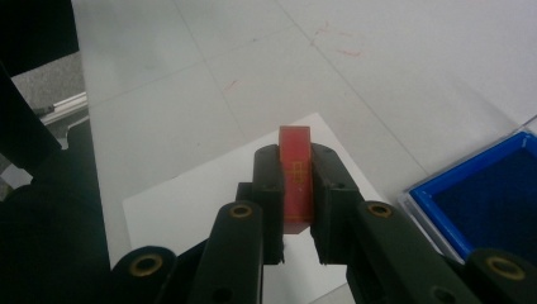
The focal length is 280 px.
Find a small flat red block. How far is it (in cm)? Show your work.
Position in the image: (295, 148)
Endpoints: (295, 125), (297, 232)
Size in the image = sqrt((297 - 295)^2 + (232 - 125)^2) = 107 px
True size ≈ 3.9 cm
Depth = focal length * true size / size in the image = 280 * 3.9 / 107 = 10.2 cm
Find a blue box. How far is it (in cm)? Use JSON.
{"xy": [488, 203], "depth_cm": 14.4}
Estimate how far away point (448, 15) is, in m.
0.241
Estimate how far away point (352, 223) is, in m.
0.074
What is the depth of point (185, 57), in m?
0.249
